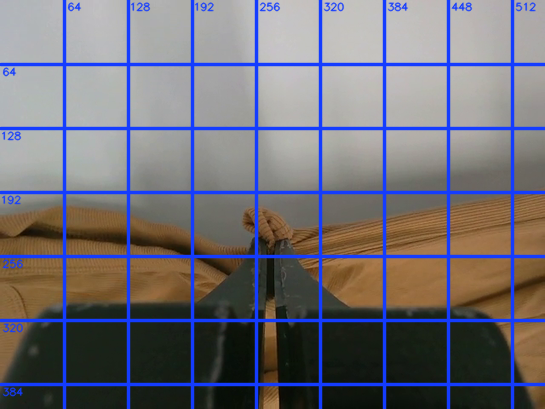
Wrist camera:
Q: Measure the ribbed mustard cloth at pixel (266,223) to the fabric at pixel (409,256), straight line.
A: 101 mm
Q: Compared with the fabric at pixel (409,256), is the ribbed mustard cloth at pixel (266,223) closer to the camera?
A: Yep
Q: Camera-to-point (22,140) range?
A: 178 mm
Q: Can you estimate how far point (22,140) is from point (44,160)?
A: 15 mm
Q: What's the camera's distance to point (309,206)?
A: 214 mm
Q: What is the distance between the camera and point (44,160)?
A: 182 mm
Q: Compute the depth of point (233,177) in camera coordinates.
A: 201 mm
